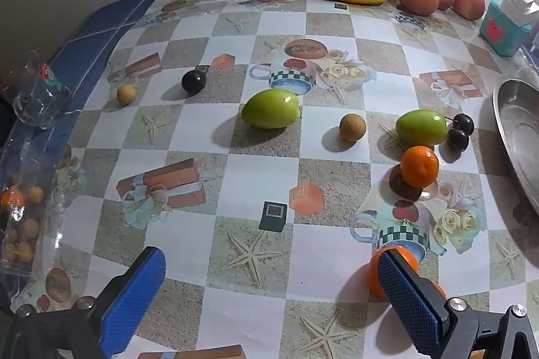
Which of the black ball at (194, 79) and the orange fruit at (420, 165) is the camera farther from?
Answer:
The black ball
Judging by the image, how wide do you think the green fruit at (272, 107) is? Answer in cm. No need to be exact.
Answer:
About 5 centimetres
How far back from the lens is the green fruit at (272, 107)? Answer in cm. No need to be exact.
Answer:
About 21 centimetres
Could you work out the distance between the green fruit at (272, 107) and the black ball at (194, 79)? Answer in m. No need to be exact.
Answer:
About 0.11 metres
